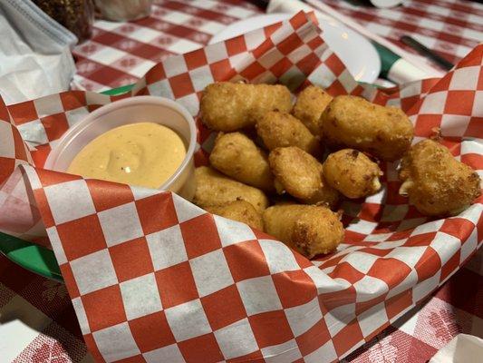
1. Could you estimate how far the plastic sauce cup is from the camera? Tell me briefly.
Close to 35.5 centimeters.
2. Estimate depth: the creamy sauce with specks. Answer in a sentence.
That's 33.3 centimeters.
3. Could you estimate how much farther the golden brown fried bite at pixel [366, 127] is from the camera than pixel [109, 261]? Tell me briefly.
5.3 centimeters behind.
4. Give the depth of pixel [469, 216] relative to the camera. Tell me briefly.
Close to 28.7 centimeters.
